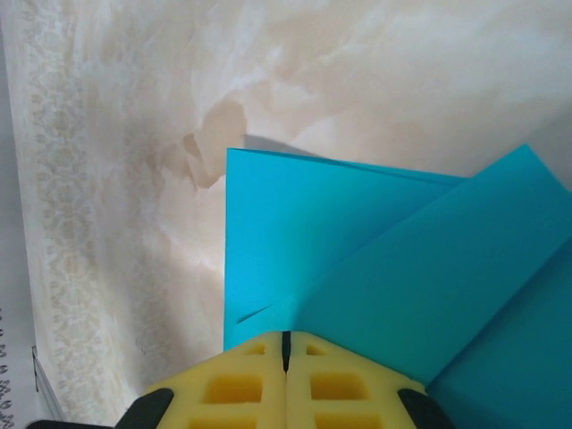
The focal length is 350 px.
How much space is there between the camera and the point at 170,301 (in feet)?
0.513

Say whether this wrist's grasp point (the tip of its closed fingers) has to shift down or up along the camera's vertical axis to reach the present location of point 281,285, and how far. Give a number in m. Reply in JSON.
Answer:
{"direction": "up", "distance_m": 0.017}

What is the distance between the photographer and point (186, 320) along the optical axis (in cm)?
14.6

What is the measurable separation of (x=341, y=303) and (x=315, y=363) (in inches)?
0.56

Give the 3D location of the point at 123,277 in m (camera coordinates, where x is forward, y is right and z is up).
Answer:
(0.200, -0.093, -0.034)

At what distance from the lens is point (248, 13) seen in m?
0.099

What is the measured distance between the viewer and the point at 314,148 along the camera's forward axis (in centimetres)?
8.6

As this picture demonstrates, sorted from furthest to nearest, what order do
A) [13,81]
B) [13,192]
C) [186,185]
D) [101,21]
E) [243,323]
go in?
1. [13,192]
2. [13,81]
3. [101,21]
4. [186,185]
5. [243,323]

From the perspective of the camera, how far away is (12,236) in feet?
1.729

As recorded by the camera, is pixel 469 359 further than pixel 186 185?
No

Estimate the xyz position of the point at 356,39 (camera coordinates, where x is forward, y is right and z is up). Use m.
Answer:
(0.074, 0.015, 0.038)

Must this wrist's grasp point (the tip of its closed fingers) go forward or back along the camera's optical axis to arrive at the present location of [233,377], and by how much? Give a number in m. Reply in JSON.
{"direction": "back", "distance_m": 0.023}

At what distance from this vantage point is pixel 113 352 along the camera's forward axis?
0.761ft

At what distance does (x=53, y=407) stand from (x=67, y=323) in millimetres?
213

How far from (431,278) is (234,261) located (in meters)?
0.062

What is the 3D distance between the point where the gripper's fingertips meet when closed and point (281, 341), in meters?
0.012

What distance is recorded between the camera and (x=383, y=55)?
0.070 m

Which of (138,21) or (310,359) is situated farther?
(138,21)

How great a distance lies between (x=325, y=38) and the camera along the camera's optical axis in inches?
3.16

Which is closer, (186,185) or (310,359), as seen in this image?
(310,359)

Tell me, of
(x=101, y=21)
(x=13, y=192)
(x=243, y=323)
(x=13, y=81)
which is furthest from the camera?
(x=13, y=192)

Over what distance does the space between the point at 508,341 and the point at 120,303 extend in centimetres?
20.6

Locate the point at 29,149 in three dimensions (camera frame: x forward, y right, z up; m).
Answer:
(0.399, -0.294, 0.079)

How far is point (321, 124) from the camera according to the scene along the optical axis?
0.084 meters

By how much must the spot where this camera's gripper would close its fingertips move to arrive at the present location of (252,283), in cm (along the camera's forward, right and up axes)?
(1.0, -1.1, 1.6)

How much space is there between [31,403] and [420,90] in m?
0.748

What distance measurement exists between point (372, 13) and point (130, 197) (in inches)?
5.88
